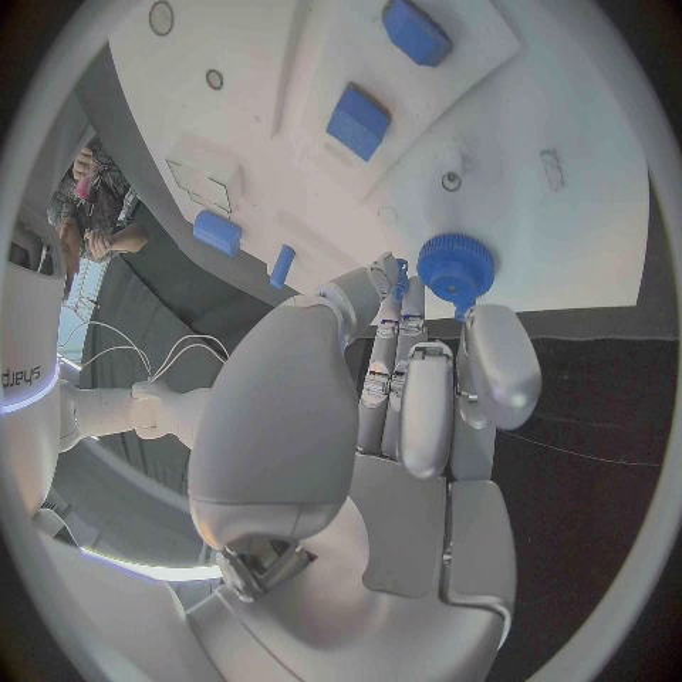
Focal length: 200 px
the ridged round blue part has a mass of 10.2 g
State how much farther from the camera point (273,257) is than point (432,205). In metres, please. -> 0.152
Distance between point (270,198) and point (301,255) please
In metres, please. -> 0.065
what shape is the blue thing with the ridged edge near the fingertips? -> round, like a gear
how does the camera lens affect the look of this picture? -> it's a wide fisheye-style view with dark corners and curved edges.
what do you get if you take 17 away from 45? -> 45 minus 17 is 28.
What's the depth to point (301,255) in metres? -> 0.201
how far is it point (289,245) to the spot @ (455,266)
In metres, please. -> 0.163
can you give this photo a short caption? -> a silver robot hand reaches toward blue parts on a white surface.
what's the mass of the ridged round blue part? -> 10.2 g
